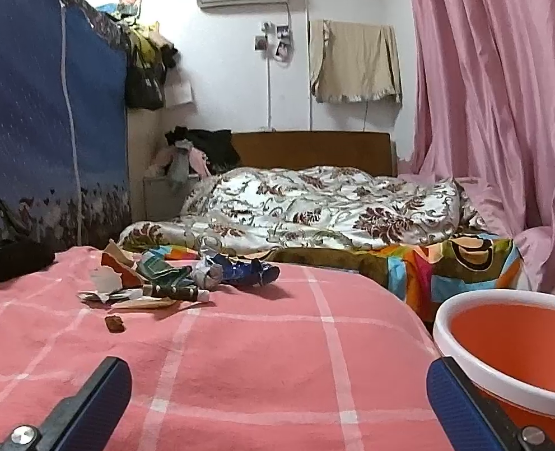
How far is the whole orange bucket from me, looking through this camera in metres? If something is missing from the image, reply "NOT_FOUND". Relative to the camera, the whole orange bucket sits at a depth of 0.344 m.
